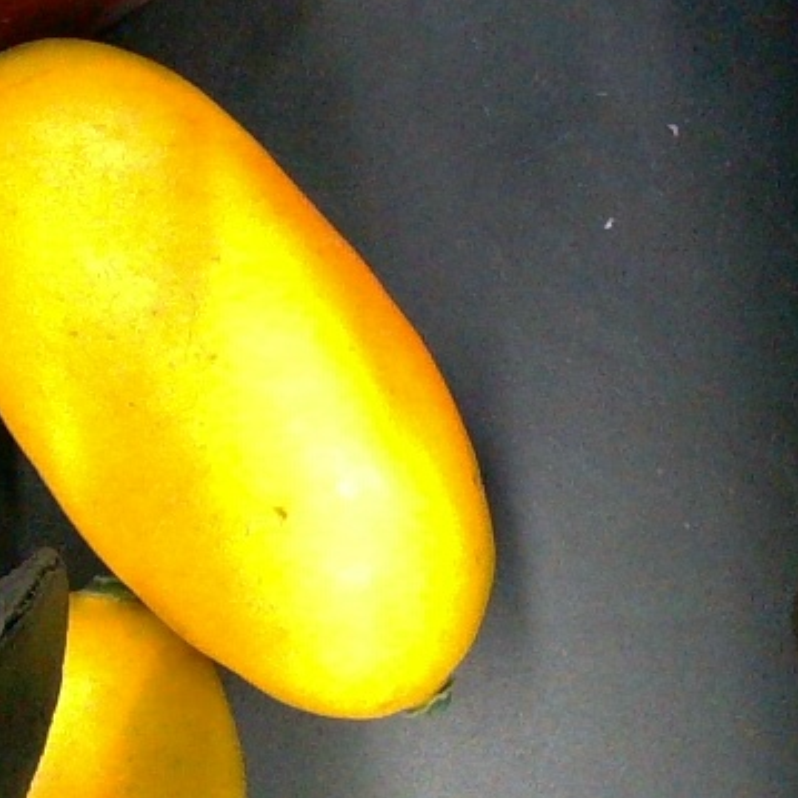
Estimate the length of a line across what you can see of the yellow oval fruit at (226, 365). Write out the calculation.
Actual size ≈ 5.5 cm
Endpoints: (54, 492), (364, 265)
Size in the image = √((364 − 54)² + (492 − 265)²) = 384 px
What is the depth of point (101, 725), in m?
0.125
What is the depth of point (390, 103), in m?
0.180
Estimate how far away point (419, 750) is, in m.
0.175
